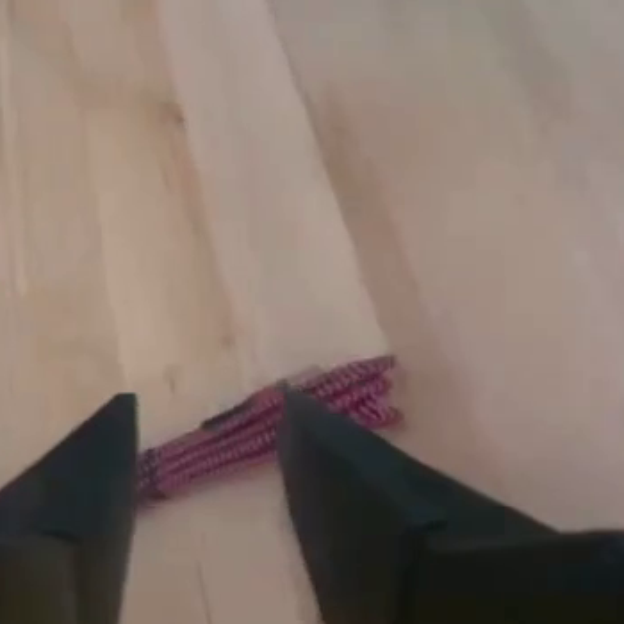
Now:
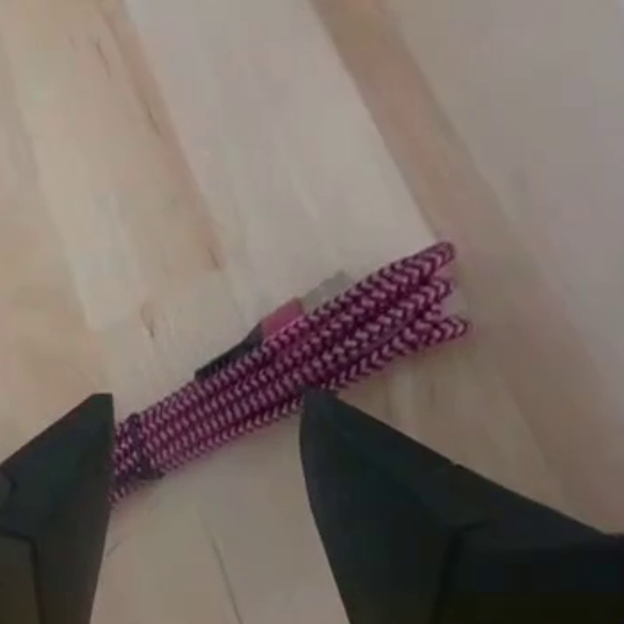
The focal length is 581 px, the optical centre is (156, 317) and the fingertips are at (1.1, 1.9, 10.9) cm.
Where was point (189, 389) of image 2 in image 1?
[195, 434]
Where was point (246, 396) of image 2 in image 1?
[236, 444]
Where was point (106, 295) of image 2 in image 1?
[141, 355]
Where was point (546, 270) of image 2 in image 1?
[460, 386]
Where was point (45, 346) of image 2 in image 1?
[85, 387]
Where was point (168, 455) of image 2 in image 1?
[173, 482]
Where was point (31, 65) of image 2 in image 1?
[109, 172]
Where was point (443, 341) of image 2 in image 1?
[378, 423]
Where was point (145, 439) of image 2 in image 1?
[156, 468]
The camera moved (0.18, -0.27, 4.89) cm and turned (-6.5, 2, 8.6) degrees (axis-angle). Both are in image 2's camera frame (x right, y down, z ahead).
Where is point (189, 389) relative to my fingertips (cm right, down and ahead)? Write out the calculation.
Same point in image 1: (195, 434)
Lens distortion: small
Without the rotation = (195, 434) rotated by (6.5, -2, -8.6) degrees = (186, 361)
Parallax in y = 361 - 389 = -28 px
Pixels from centre = 361 - 317 = 44 px
Depth = (focal length * move down - pixels from centre * move ahead) / parallax = (581 * (-0.27) - 44 * 4.89) / (-28) = (-156.87 - 215.16) / (-28) = -372.03 / (-28) = 13.3 cm
Right of the camera = (x - centre x) * depth / focal length = (189 - 156) * 13.3 / 581 = 0.8 cm
Down from the camera = (y - centre y) * depth / focal length = (389 - 317) * 13.3 / 581 = 1.6 cm
Offset = (right, down, depth) - fingertips = (0.8, 1.6, 13.3) - (1.1, 1.9, 10.9) = (-0.3, -0.3, 2.4) cm
Would the fingertips close on that exact spot? no
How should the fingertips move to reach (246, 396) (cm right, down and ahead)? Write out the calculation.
Same point in image 1: (236, 444)
Lens distortion: small
Without the rotation = (236, 444) rotated by (6.5, -2, -8.6) degrees = (227, 365)
Parallax in y = 365 - 396 = -31 px
Pixels from centre = 365 - 317 = 48 px
Depth = (focal length * move down - pixels from centre * move ahead) / parallax = (581 * (-0.27) - 48 * 4.89) / (-31) = (-156.87 - 234.72) / (-31) = -391.59 / (-31) = 12.6 cm
Right of the camera = (x - centre x) * depth / focal length = (246 - 156) * 12.6 / 581 = 2.0 cm
Down from the camera = (y - centre y) * depth / focal length = (396 - 317) * 12.6 / 581 = 1.7 cm
Offset = (right, down, depth) - fingertips = (2.0, 1.7, 12.6) - (1.1, 1.9, 10.9) = (0.9, -0.2, 1.7) cm
Would the fingertips close on that exact spot? no
